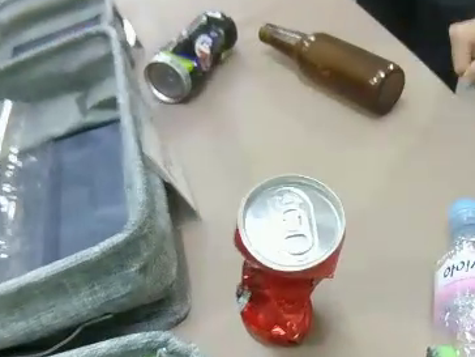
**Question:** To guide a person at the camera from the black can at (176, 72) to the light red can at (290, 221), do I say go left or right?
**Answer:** Right.

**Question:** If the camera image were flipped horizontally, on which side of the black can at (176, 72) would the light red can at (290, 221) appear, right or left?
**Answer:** Left.

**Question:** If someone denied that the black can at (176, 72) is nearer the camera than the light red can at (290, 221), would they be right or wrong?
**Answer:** Right.

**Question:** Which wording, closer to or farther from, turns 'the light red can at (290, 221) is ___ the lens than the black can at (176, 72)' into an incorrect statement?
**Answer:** Farther from.

